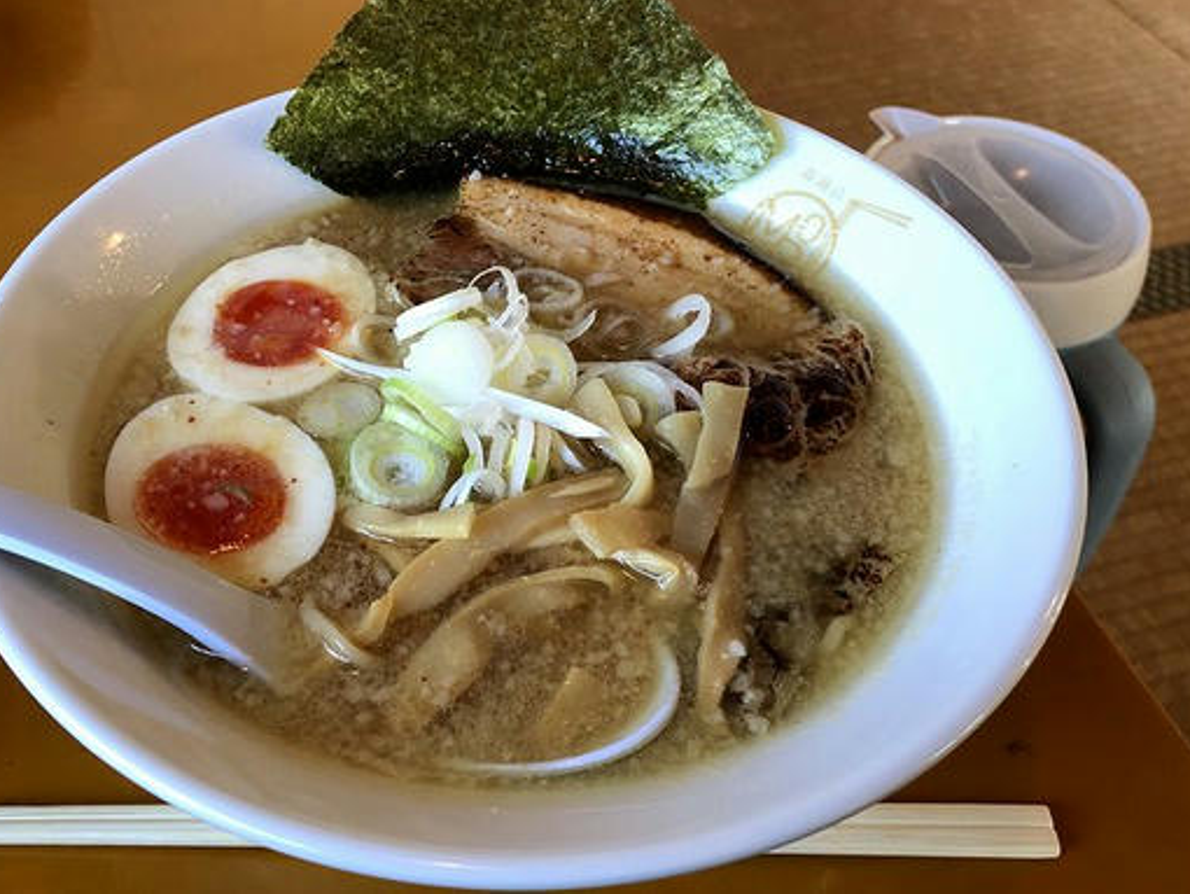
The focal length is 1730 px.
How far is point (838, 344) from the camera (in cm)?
37.7
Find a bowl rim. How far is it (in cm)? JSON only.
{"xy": [444, 857], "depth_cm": 26.6}
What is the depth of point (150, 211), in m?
0.378
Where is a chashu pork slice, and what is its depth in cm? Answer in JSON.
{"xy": [645, 281], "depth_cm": 40.6}
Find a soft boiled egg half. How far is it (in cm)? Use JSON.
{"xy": [222, 486], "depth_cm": 34.9}
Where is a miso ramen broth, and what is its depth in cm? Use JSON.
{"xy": [582, 626], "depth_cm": 33.8}
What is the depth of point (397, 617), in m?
0.334
